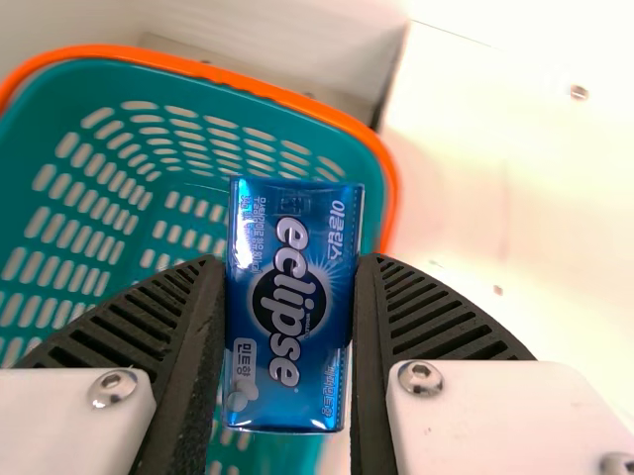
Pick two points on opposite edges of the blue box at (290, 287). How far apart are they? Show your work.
Actual span ≈ 7.4 cm
Endpoints: (281, 431), (297, 181)
Span in pixels = √((297 - 281)² + (431 - 181)²) = 251 px
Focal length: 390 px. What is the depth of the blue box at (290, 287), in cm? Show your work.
Distance = focal length · actual span / span in pixels = 390 · 7.4 / 251 = 11.5 cm
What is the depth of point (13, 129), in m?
0.25
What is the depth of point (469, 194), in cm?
33.4
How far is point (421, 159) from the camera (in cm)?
33.7
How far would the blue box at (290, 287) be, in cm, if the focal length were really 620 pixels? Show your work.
Distance = focal length · actual span / span in pixels = 620 · 7.4 / 251 = 18.3 cm
